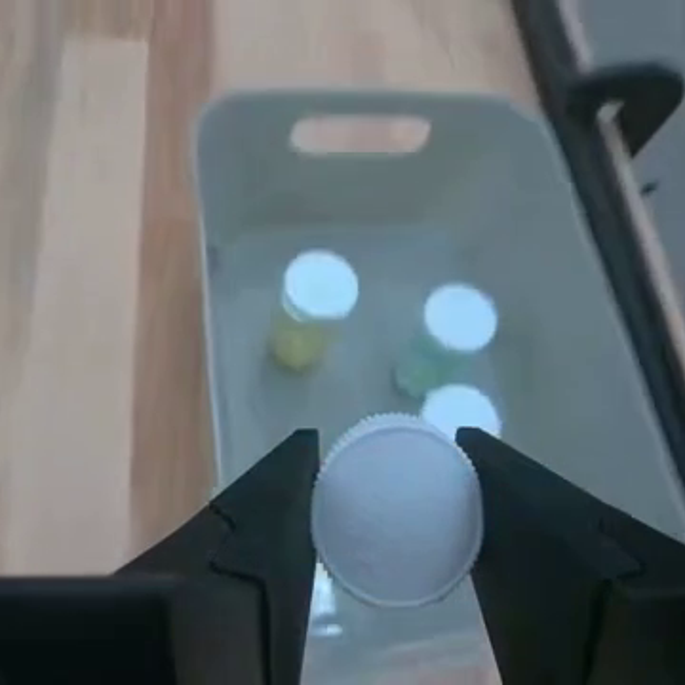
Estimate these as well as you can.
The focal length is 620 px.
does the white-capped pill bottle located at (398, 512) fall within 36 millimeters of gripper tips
yep
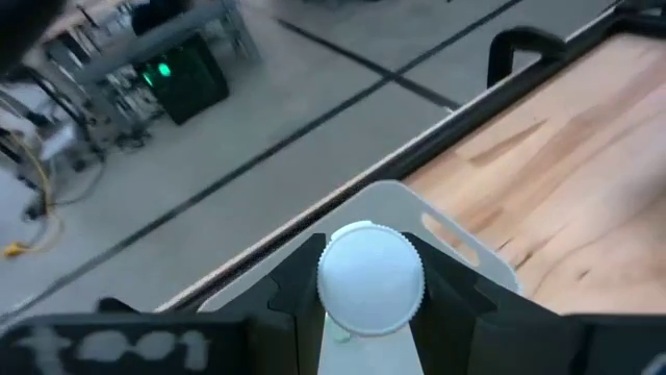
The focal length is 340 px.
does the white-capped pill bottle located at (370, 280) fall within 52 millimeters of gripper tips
yep
